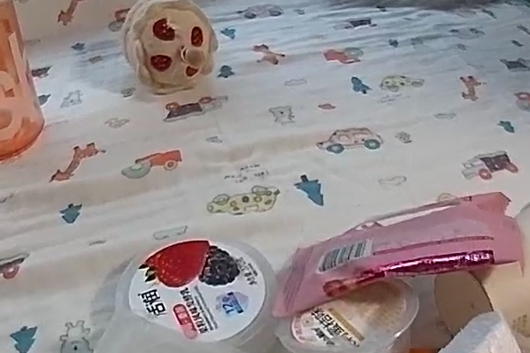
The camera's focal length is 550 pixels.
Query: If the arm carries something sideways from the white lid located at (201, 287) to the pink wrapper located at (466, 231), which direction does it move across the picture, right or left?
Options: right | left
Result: right
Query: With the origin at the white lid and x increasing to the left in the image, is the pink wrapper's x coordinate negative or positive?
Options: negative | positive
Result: negative
